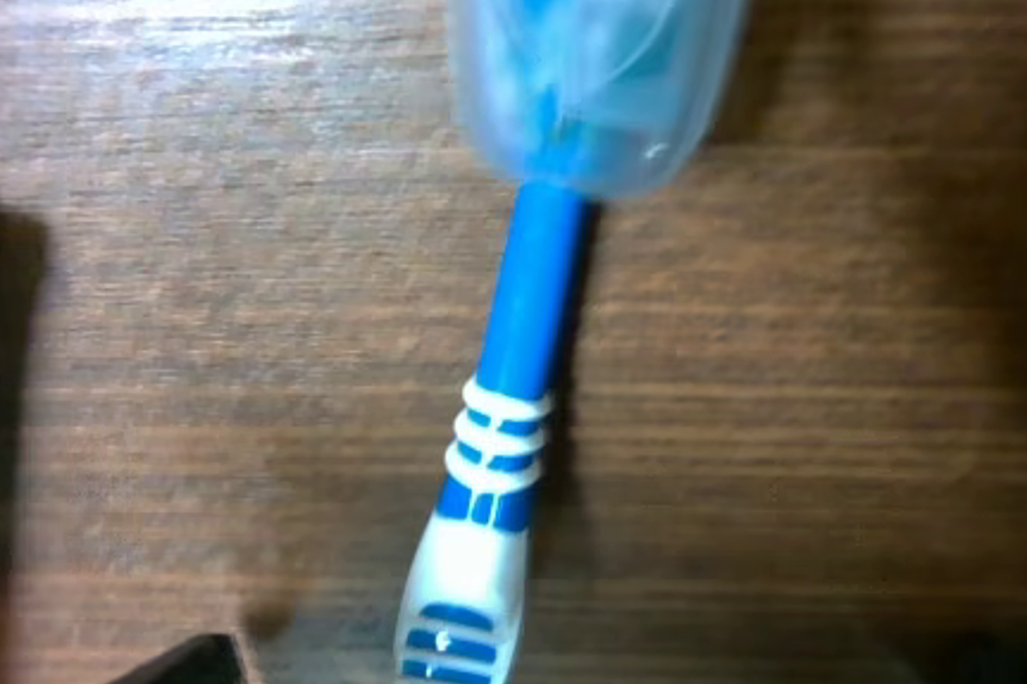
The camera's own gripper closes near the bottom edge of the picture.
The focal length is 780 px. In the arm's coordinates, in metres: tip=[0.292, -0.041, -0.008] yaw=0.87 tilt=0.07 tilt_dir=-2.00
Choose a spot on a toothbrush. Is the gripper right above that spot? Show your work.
Toothbrush: at (465, 587)
Going straight down, the gripper lands at: (596, 647)
Offset right in the picture ≈ -0.013 m
Offset up in the picture ≈ 0.020 m
Picture right, in the arm's axes = (cos(yaw), sin(yaw)) = (cos(0.87), sin(0.87)) = (0.645, 0.764)
Picture up, in the arm's axes = (-sin(yaw), cos(yaw)) = (-0.764, 0.645)
Move = offset right * picture right + offset up * picture up = -0.013 * (0.645, 0.764) + 0.020 * (-0.764, 0.645) = (-0.024, 0.003) m
New position = tip + move = (0.292, -0.041) + (-0.024, 0.003) = (0.268, -0.038) m
Distance to move = sqrt((-0.024)^2 + 0.003^2) = 0.024 m
Lined up (within 0.02 m)? 0.024 >= 0.02, so no
